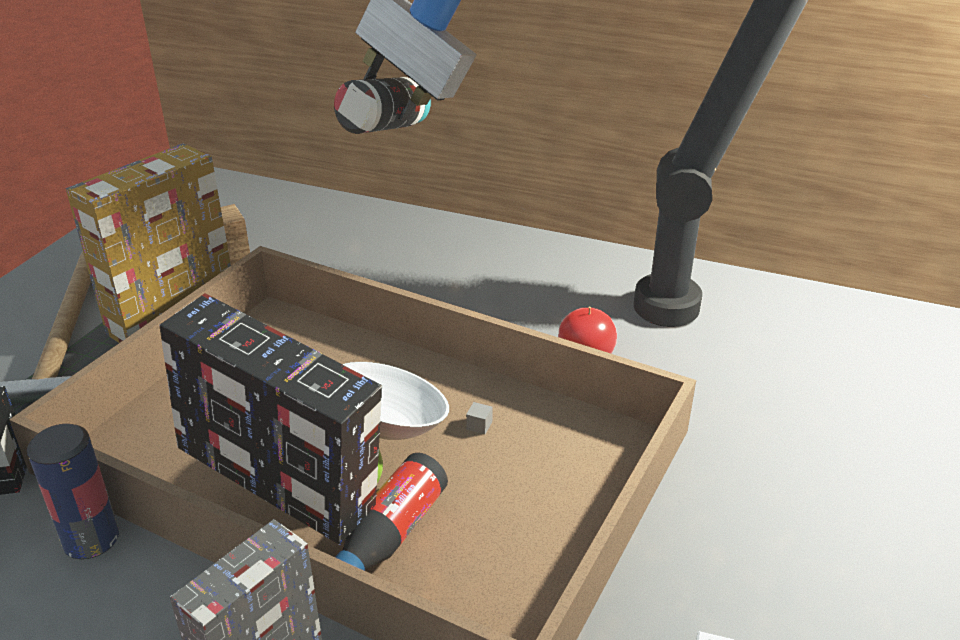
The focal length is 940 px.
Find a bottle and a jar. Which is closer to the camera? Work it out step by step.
Bottle: at (395, 511), depth ≈ 89.4 cm
Jar: at (376, 104), depth ≈ 109.7 cm
Depths: 89.4 < 109.7
Closer: bottle
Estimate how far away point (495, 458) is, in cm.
102.2
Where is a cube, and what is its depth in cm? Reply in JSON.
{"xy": [479, 418], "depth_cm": 104.3}
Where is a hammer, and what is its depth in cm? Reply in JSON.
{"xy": [54, 342], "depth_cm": 115.5}
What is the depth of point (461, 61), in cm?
108.6
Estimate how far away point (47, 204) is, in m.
3.423
